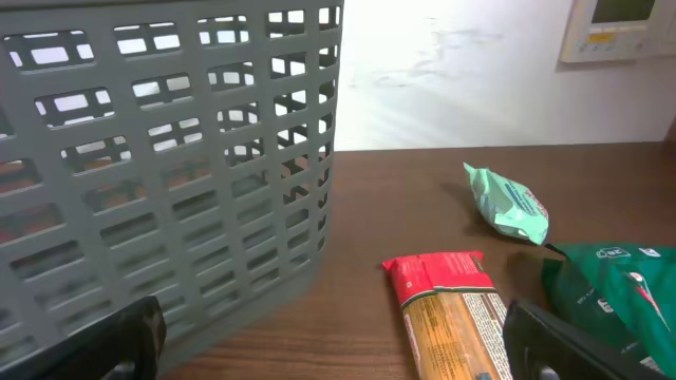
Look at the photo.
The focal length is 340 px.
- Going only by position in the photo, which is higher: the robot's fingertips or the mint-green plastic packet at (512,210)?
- the mint-green plastic packet at (512,210)
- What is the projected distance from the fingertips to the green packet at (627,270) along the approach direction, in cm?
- 12.0 cm
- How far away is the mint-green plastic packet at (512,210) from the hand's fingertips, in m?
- 0.325 m
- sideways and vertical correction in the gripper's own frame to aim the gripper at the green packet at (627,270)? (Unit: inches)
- 8.0 in right; 3.1 in down
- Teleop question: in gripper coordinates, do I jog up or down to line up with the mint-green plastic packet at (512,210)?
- down
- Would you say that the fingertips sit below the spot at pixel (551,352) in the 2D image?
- no
